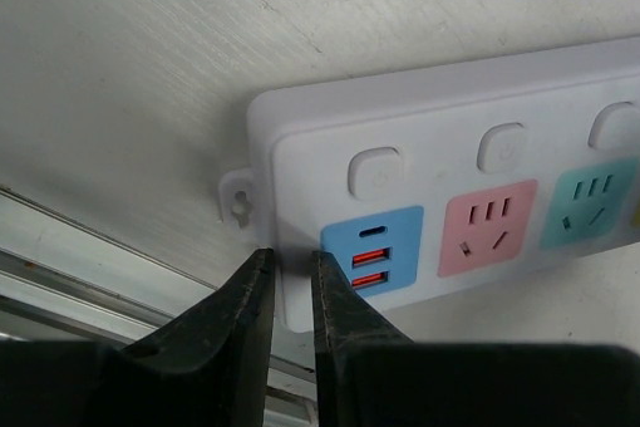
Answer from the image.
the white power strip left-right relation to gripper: right
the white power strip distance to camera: 15 cm
